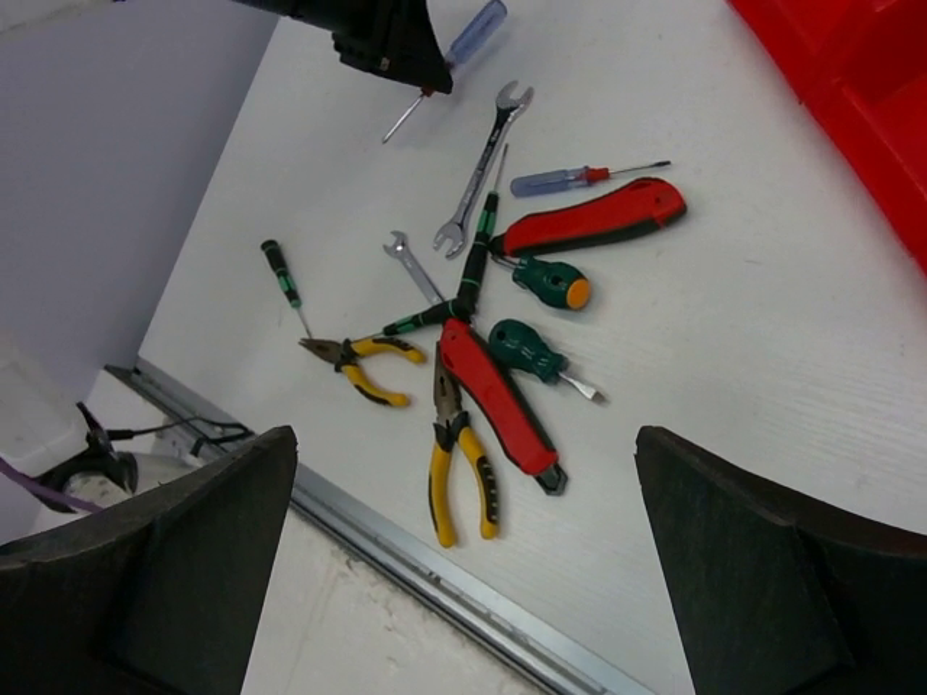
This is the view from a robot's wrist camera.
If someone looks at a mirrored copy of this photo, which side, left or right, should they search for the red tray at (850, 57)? Left.
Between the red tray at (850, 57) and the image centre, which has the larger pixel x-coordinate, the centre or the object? The object.
